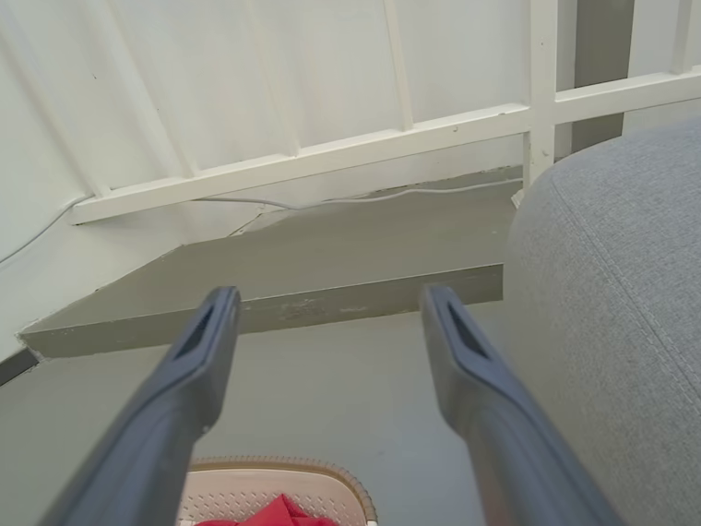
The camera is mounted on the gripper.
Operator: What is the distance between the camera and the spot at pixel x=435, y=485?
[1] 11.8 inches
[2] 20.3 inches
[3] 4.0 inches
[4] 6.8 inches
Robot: 2
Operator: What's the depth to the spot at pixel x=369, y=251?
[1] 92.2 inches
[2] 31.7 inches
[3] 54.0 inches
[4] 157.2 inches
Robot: 2
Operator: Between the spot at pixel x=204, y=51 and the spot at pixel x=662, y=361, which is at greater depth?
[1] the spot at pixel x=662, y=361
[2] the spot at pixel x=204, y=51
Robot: 2
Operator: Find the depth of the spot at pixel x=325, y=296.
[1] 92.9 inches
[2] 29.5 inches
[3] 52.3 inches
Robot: 2
